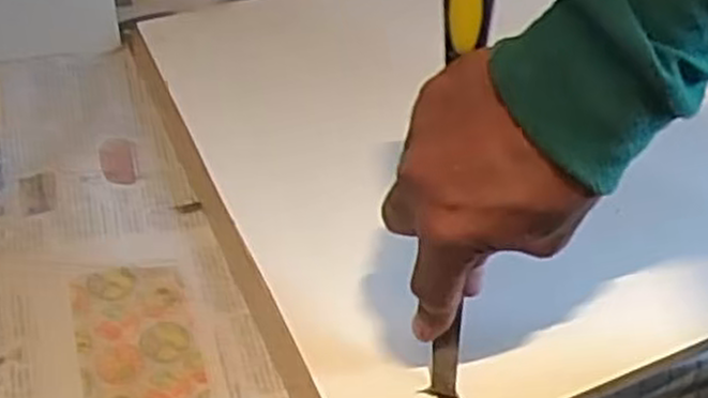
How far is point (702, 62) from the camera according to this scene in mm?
327

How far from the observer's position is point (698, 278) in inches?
20.00

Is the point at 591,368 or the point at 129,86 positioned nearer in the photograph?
the point at 591,368

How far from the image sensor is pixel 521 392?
451mm

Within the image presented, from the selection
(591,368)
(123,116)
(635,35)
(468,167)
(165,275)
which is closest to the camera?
(635,35)

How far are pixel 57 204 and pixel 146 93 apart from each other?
0.12 metres

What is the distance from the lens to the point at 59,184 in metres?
0.55

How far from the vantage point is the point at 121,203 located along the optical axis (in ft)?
1.79

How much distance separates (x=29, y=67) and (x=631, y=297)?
44.3 centimetres

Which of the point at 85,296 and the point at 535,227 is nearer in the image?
the point at 535,227

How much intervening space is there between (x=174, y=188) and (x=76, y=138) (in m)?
0.08

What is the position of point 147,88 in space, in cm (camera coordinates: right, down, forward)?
(-14.9, -8.0, 61.5)

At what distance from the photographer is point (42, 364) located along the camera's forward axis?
467mm

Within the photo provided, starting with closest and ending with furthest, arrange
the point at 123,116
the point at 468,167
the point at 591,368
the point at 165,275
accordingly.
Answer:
the point at 468,167 → the point at 591,368 → the point at 165,275 → the point at 123,116

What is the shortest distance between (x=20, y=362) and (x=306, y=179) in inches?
7.89

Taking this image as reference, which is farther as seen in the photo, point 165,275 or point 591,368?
point 165,275

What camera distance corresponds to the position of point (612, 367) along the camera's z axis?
0.47m

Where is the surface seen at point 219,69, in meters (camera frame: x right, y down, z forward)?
(-0.093, -0.090, 0.589)

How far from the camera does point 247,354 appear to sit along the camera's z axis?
0.48m

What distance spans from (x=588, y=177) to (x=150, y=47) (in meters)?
0.38

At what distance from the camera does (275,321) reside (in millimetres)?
481

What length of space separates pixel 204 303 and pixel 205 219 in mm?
66

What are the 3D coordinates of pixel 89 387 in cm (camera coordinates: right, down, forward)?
(-14.2, 10.2, 45.6)
